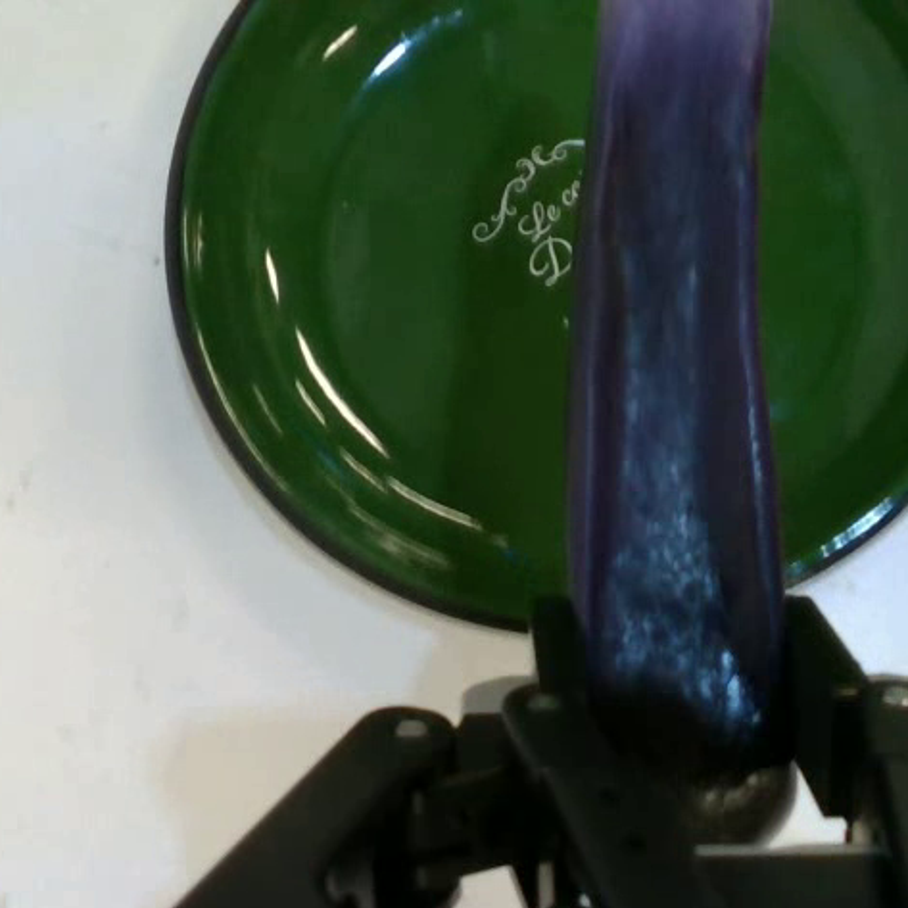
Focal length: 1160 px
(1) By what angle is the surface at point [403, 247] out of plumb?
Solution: 89 degrees
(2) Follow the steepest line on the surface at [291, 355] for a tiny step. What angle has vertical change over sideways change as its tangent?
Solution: 31 degrees
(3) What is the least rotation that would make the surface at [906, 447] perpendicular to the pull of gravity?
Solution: 55 degrees
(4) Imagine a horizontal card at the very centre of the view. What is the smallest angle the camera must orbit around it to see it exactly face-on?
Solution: 11 degrees
